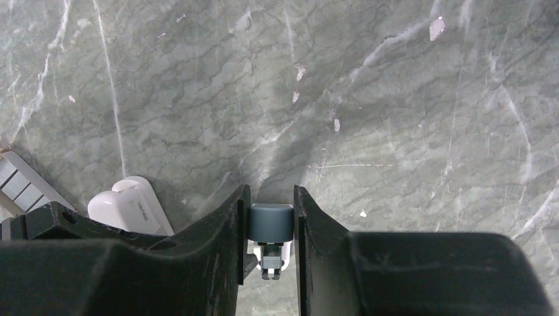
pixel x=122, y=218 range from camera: 0.188 m.
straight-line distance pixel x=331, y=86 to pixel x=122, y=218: 0.160 m.
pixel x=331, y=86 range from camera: 0.174 m.
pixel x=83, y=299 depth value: 0.030 m.
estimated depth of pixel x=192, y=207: 0.222 m.
